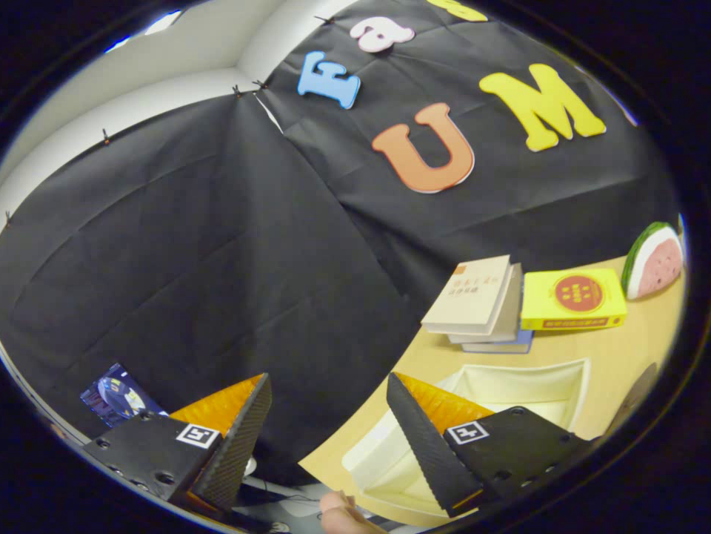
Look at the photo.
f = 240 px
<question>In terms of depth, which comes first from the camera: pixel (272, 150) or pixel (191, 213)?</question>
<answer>Pixel (191, 213)</answer>
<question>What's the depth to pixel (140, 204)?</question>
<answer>Approximately 59.7 cm</answer>
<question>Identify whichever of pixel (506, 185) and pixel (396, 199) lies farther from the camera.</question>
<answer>Pixel (396, 199)</answer>
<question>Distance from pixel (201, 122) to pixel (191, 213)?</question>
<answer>Approximately 59.1 cm</answer>
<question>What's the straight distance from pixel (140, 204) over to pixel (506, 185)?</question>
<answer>Approximately 130.8 cm</answer>
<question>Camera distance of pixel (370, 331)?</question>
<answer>Approximately 98.3 cm</answer>
